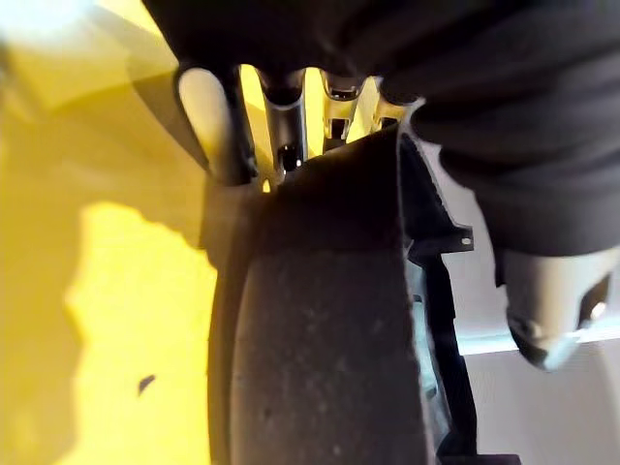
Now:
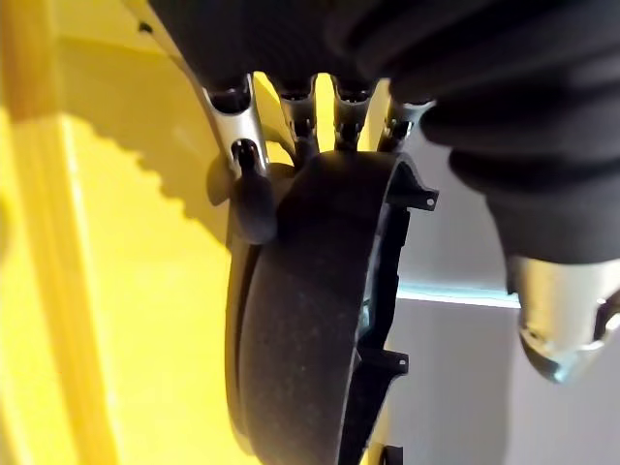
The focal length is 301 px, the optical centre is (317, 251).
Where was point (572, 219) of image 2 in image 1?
on the gripper
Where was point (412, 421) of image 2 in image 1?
out of view
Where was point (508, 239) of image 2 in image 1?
on the gripper
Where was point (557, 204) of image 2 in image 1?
on the gripper
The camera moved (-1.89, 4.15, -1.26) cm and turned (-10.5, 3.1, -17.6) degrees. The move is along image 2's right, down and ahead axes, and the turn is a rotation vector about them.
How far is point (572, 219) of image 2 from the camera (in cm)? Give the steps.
Same point in image 1: it moves with the camera, so can't triangulate
Estimated depth ≈ 5.0 cm
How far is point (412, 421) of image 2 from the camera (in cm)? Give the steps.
Same point in image 1: out of view, so can't triangulate
Estimated depth ≈ 80.2 cm
